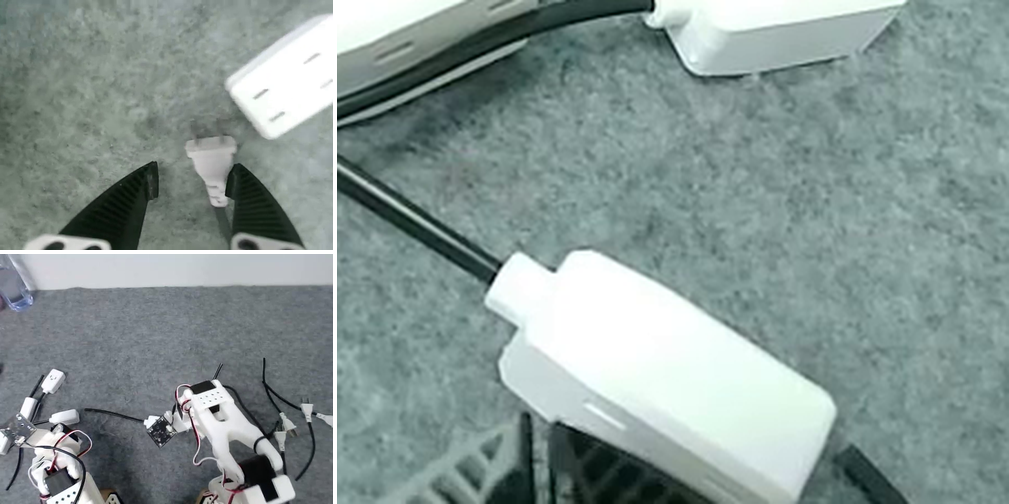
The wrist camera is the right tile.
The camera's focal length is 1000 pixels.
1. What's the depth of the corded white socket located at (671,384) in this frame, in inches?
6.0
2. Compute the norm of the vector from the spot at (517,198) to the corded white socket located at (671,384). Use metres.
0.055
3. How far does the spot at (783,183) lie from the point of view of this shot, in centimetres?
21.0
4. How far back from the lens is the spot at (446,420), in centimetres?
16.7
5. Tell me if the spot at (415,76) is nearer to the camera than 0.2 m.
Yes
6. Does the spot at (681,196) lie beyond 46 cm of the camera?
No
